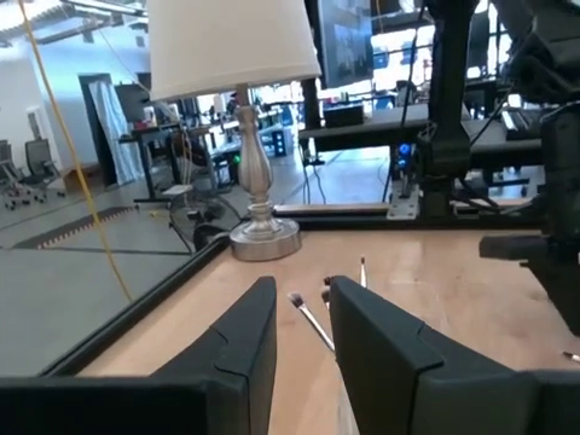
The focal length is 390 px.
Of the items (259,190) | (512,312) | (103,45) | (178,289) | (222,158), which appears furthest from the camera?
(103,45)

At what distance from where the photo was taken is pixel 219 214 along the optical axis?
291.9 centimetres

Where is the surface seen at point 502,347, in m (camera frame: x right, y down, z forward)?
(0.200, 0.123, 0.382)

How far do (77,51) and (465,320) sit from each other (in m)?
6.38

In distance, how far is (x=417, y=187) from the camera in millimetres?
833

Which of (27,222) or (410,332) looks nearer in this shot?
(410,332)

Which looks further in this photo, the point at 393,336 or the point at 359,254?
the point at 359,254

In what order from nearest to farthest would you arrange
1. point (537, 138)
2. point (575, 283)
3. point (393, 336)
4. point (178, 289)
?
point (393, 336)
point (575, 283)
point (178, 289)
point (537, 138)

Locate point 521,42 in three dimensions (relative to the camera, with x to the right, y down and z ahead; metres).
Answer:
(0.237, -0.180, 0.420)

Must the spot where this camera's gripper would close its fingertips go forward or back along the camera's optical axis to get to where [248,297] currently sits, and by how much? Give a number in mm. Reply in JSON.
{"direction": "back", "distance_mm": 20}

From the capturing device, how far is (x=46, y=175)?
5591 mm

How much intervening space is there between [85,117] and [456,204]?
19.744ft

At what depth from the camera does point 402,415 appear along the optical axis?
2.49 inches

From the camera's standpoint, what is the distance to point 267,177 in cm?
66.1

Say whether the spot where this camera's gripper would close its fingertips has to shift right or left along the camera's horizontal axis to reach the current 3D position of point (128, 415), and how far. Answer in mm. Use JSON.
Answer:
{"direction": "left", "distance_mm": 17}

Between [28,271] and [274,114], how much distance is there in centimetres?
356.8

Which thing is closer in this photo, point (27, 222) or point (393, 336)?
point (393, 336)

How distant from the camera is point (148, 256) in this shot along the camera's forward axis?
313.9cm

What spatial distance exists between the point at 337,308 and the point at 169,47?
1.746ft

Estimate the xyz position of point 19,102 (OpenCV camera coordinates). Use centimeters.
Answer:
(-398.3, -170.5, 545.9)

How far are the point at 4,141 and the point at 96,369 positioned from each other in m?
6.54

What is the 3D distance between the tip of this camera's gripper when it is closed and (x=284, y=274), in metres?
0.49

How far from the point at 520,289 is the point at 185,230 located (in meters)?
2.58

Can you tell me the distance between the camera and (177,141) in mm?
4438

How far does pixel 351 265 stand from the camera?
597 millimetres

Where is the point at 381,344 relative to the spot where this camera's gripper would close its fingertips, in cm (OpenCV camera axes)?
(1.4, 0.2, -3.9)

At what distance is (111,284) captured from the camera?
269.2 cm
